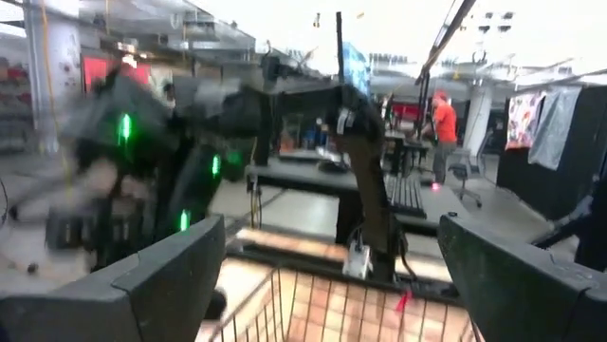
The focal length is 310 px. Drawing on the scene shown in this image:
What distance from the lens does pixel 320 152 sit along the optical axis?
4.370ft

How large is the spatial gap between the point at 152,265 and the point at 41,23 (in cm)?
640.0

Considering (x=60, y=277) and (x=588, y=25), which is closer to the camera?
(x=60, y=277)

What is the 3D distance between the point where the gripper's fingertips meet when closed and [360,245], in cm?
73.2

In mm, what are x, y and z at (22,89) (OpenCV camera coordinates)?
(-4323, -1278, 4630)

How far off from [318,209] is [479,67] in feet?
11.001

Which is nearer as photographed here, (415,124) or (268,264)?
(268,264)

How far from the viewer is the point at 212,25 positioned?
16.728 ft

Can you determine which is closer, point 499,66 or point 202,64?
point 499,66

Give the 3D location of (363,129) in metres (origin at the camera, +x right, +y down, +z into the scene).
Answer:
(0.084, -0.065, 0.451)

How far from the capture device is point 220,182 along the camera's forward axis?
30.2 cm

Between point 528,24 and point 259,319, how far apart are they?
5.424 m

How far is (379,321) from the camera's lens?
0.559 meters

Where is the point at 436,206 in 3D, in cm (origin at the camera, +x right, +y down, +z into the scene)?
(47.1, 11.8, 110.7)

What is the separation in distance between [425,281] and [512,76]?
5.131 metres

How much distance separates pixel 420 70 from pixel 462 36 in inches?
29.19

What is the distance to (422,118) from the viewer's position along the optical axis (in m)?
4.800

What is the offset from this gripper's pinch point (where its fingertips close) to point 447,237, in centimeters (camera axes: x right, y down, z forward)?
(3.6, 0.2, -0.8)

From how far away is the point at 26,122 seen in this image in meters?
4.751

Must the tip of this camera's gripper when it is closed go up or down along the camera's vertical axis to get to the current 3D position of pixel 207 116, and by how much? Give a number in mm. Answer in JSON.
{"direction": "up", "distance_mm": 73}

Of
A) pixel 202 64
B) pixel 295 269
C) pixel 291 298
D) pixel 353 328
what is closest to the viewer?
pixel 353 328

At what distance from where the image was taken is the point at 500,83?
4666 mm

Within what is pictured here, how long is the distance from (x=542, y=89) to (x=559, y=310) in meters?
5.523

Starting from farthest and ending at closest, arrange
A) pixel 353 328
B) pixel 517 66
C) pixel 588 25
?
pixel 517 66 > pixel 588 25 > pixel 353 328

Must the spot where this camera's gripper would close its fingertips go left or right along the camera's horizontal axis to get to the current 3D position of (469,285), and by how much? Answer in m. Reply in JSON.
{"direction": "right", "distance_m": 0.038}

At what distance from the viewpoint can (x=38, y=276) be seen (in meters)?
2.042

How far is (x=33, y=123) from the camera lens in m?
4.805
